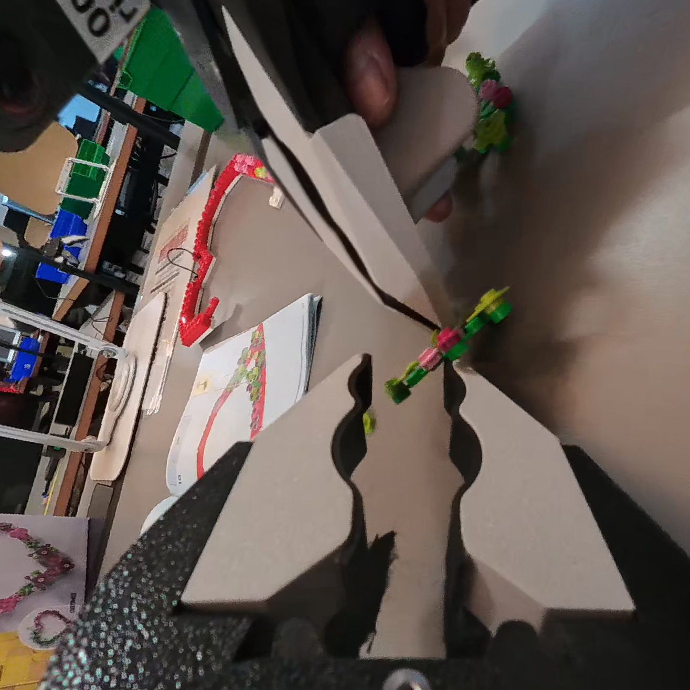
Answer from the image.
Looking at this photo, what's the depth of the open instruction booklet at [254, 383]?
(1) 133.7 centimeters
(2) 289.0 centimeters
(3) 28.6 centimeters
(4) 61.8 centimeters
3
Estimate the true distance between the open instruction booklet at [254, 383] and the point at [225, 641].
(1) 35.5 centimeters
(2) 23.4 centimeters
2
Along the viewing direction, how far away is the point at [358, 678]?
(1) 4.6 centimeters
(2) 1.7 centimeters
(3) 2.8 centimeters
1
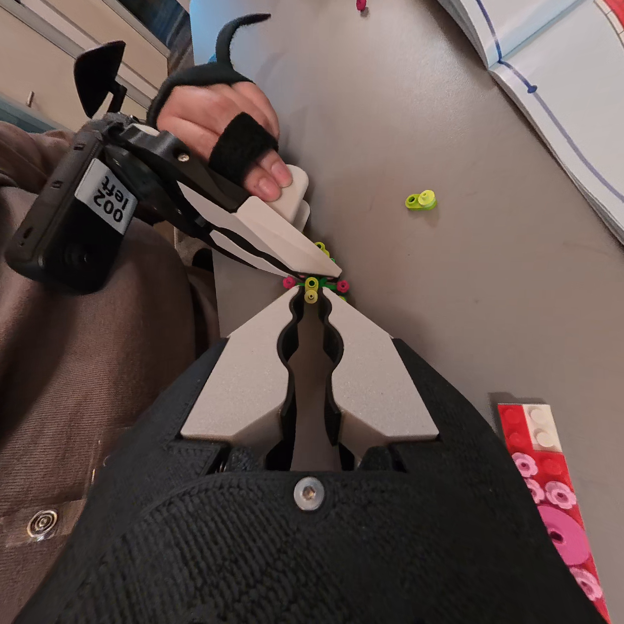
Looking at this photo, what's the depth of the open instruction booklet at [540, 84]?
(1) 47.1 centimeters
(2) 11.3 centimeters
(3) 18.2 centimeters
(4) 29.3 centimeters
2
Estimate the true distance between the point at [415, 125] and the open instruction booklet at [540, 84].
(1) 5.6 centimeters
(2) 10.6 centimeters
1
Along the viewing direction, how far away is the point at [197, 409]?
(1) 4.9 centimeters
(2) 7.1 centimeters
2
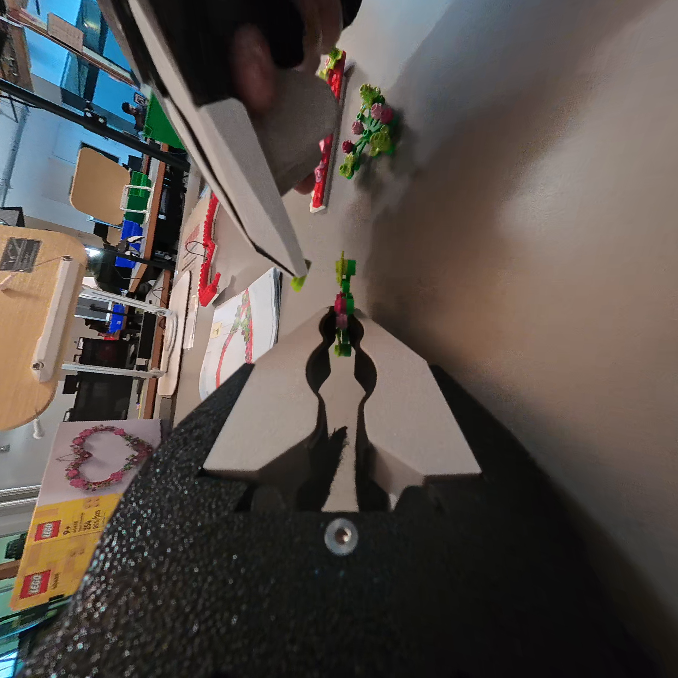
Looking at this photo, what's the depth of the red strip at [325, 176]?
(1) 20.2 centimeters
(2) 11.0 centimeters
(3) 6.0 centimeters
1
Estimate the true distance between the red strip at [325, 176] and the grey table at [513, 256].
(1) 6.9 centimeters
(2) 15.0 centimeters
2
Along the viewing direction, how far away is the grey table at [513, 256]?
(1) 4.9 centimeters
(2) 22.1 centimeters
(3) 46.8 centimeters
(4) 10.4 centimeters
4
